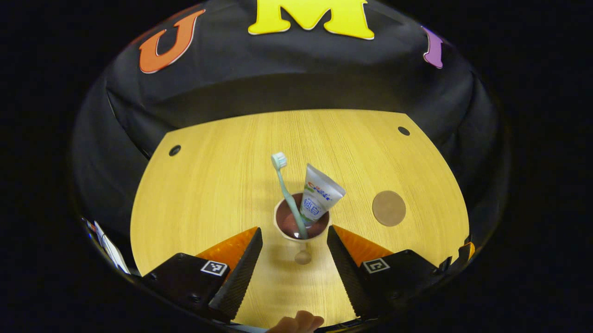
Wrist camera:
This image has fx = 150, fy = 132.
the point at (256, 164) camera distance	34cm
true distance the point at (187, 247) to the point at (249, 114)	46cm
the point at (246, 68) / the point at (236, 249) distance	44cm
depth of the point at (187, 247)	20cm
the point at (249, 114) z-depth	44cm
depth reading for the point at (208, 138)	40cm
